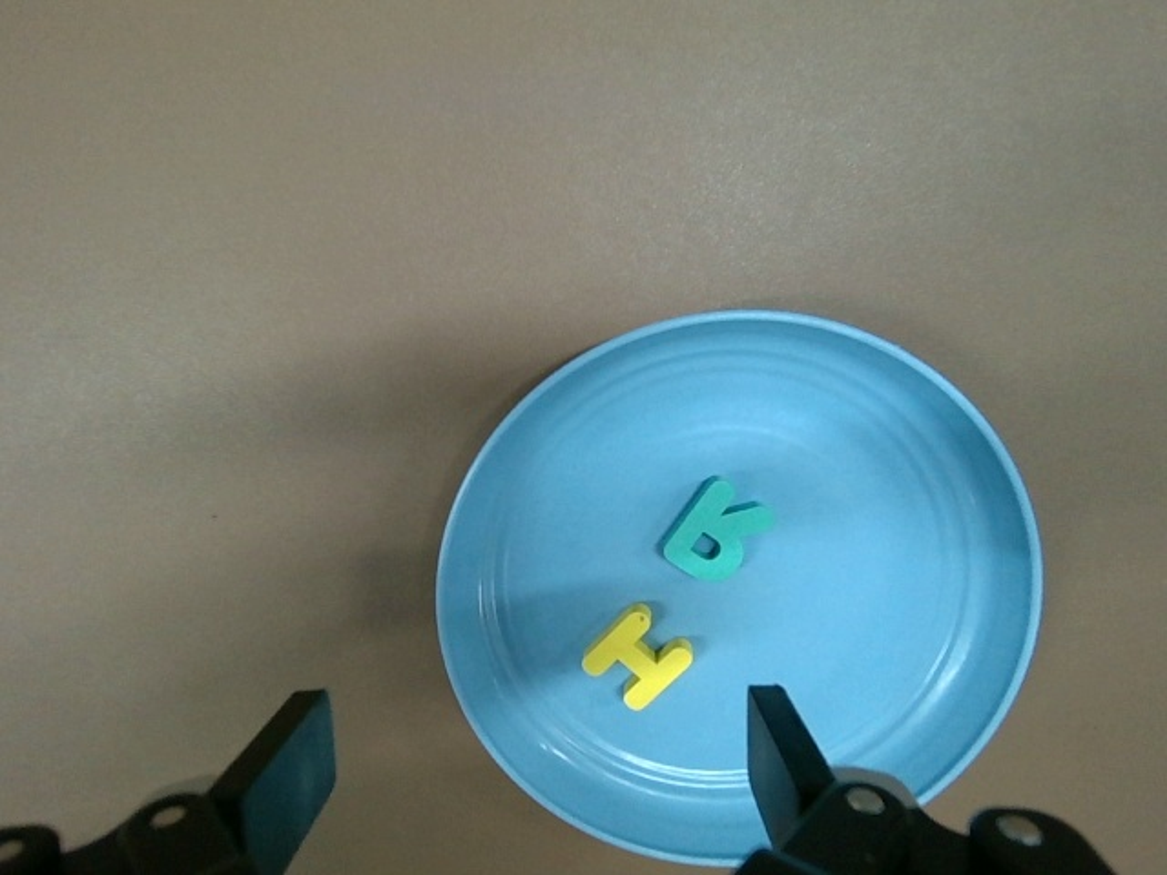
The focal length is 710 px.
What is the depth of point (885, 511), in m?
0.240
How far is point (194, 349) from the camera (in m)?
0.244
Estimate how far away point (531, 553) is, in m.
0.248
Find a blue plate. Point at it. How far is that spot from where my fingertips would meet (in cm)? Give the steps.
Where the fingertips would meet: pixel (540, 697), depth ≈ 16.4 cm
Blue plate: pixel (910, 604), depth ≈ 24.6 cm
Ahead = object depth - fingertip depth = 24.6 - 16.4 = 8.2 cm
Right of the fingertips ≈ 12.4 cm
Down from the fingertips ≈ -0.2 cm
Straight-line distance = √(ahead² + right² + down²) = √(8.2² + 12.4² + (-0.2)²) = 14.9 cm
